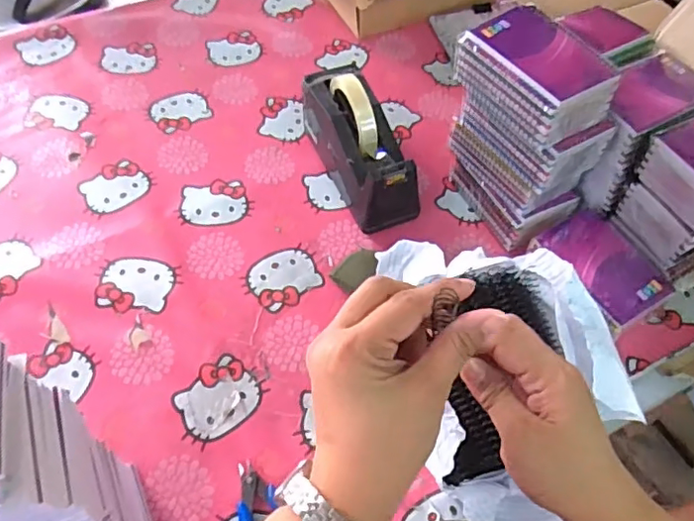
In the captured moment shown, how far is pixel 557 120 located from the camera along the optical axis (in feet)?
1.708

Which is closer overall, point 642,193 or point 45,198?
point 642,193

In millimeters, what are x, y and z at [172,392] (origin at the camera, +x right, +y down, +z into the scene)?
(-173, 132, 587)

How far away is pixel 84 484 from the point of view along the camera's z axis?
385 mm

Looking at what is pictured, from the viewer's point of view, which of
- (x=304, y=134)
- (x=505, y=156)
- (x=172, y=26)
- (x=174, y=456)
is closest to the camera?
(x=174, y=456)

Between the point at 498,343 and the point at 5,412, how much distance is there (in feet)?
0.916

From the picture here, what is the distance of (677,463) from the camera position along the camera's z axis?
113.7cm

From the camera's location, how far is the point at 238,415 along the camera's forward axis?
0.571 metres

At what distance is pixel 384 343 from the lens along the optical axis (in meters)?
0.280

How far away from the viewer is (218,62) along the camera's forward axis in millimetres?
876

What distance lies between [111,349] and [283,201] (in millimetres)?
261

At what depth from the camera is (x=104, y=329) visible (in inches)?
24.68

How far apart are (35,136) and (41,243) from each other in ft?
0.585

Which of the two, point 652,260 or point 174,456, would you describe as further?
point 652,260

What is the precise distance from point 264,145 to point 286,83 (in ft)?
0.414

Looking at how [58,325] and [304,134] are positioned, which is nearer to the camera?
[58,325]

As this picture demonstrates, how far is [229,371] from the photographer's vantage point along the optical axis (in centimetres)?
59.7

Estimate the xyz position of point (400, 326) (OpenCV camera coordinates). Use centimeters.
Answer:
(2.7, 3.3, 28.5)

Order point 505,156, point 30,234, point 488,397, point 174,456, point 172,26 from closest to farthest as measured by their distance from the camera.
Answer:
point 488,397
point 174,456
point 505,156
point 30,234
point 172,26

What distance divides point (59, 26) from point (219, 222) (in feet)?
1.546

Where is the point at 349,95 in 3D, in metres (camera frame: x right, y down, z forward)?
(0.004, -0.189, 0.661)

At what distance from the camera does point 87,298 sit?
645 mm

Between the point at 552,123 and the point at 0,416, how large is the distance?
472 mm
